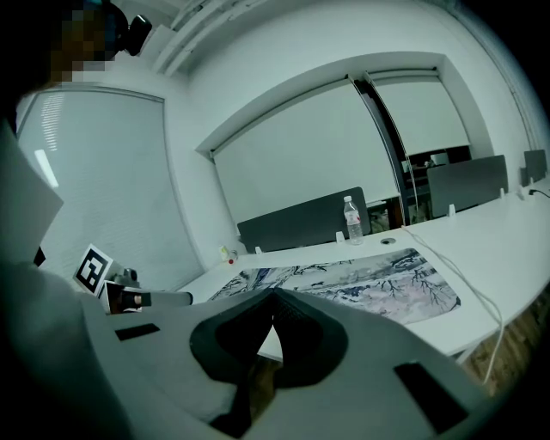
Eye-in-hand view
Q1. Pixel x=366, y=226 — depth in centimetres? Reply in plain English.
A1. The depth is 56.0 centimetres.

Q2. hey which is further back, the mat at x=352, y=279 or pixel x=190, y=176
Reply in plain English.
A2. It's pixel x=190, y=176.

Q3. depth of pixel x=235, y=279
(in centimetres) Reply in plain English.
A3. It's about 61.1 centimetres away.

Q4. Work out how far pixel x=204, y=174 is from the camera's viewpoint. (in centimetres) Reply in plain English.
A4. It's about 103.8 centimetres away.

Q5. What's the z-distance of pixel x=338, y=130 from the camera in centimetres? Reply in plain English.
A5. Approximately 66.2 centimetres.

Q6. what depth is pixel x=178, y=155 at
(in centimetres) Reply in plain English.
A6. Estimated at 83.6 centimetres.

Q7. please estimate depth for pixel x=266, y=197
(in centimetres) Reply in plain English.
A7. 96.4 centimetres, roughly.

